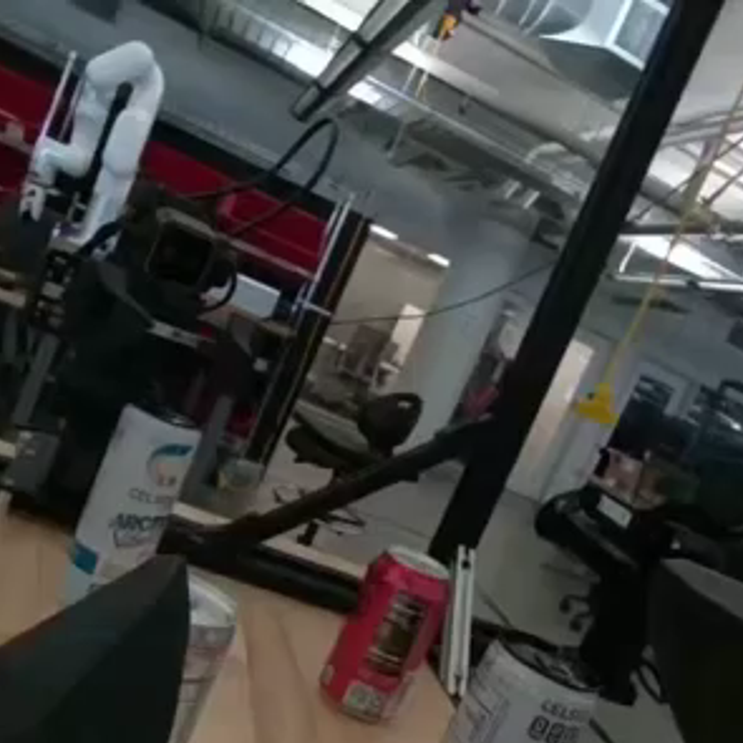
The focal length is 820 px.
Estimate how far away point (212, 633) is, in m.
0.326
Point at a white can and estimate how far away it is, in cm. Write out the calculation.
Location: (137, 487)
Edge pixels: (90, 497), (164, 527)
Span in the image = sqrt((164 - 90)^2 + (527 - 497)^2) = 80 px
Physical span ≈ 5.4 cm
Distance = focal length * physical span / span in the image = 820 * 5.4 / 80 = 55.4 cm
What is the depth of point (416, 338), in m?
4.890
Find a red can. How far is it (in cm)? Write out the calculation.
Location: (389, 633)
Edge pixels: (352, 713), (423, 554)
Span in the image = sqrt((423 - 352)^2 + (713 - 554)^2) = 174 px
Physical span ≈ 13.1 cm
Distance = focal length * physical span / span in the image = 820 * 13.1 / 174 = 61.7 cm
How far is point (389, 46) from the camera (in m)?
3.671
